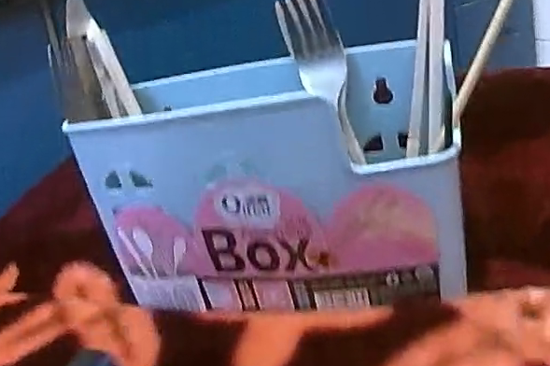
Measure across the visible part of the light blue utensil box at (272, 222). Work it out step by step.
Actual size: about 12.5 cm
Edge pixels: (253, 64), (284, 309)
Size in pixels = sqrt((284 - 253)^2 + (309 - 64)^2) = 247 px
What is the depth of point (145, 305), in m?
0.305
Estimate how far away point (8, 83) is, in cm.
62.7
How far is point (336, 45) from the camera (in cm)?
27.1
